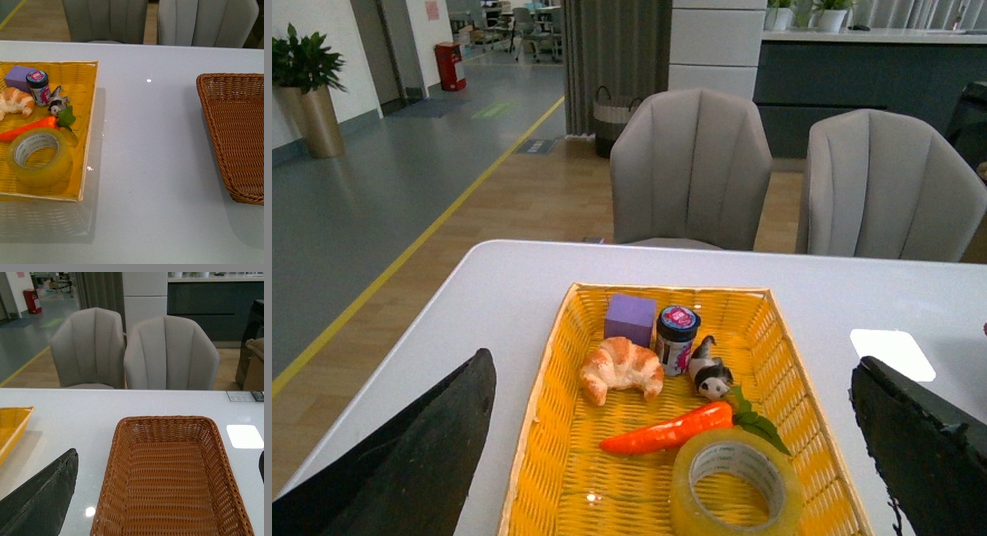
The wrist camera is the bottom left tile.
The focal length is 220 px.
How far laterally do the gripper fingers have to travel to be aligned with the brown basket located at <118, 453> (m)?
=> left by 0.08 m
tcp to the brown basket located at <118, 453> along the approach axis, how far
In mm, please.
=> 282 mm
